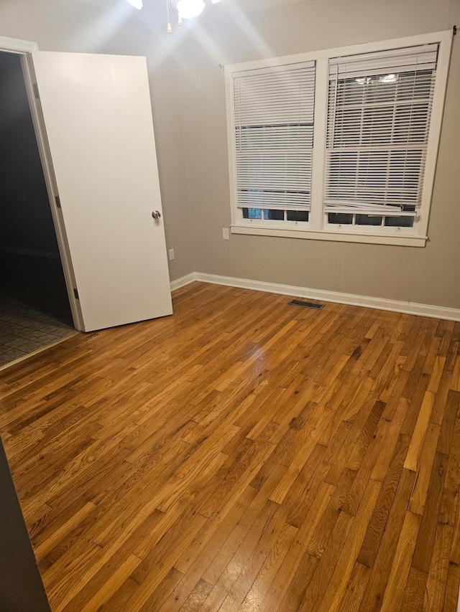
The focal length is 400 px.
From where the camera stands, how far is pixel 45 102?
2.89m

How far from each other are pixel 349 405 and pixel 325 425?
26 centimetres

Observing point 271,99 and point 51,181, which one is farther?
point 271,99

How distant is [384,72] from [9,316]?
405 centimetres

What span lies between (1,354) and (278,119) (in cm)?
324

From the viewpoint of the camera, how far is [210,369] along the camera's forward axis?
2873mm

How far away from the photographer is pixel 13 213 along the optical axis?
244 inches

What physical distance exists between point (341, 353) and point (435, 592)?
5.73 ft

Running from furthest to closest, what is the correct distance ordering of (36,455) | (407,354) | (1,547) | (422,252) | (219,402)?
1. (422,252)
2. (407,354)
3. (219,402)
4. (36,455)
5. (1,547)

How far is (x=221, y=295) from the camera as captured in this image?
4355 millimetres

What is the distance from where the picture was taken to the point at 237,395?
254 centimetres

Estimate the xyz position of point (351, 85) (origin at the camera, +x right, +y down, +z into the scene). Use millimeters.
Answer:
(1040, -1890, 3379)

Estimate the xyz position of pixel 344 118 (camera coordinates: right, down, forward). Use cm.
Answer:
(101, -166, 348)

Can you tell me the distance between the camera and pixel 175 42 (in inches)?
159

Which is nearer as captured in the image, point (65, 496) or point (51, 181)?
point (65, 496)

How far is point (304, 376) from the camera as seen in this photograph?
107 inches

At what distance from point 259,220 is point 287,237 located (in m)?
0.40

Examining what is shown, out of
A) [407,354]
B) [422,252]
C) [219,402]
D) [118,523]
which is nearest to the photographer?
[118,523]

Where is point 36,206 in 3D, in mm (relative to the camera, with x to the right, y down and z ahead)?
(-2866, -1467, 5855)

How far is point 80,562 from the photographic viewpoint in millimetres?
1540

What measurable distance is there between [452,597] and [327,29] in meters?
3.86

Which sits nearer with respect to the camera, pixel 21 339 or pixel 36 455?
pixel 36 455

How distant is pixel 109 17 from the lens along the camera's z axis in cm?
336
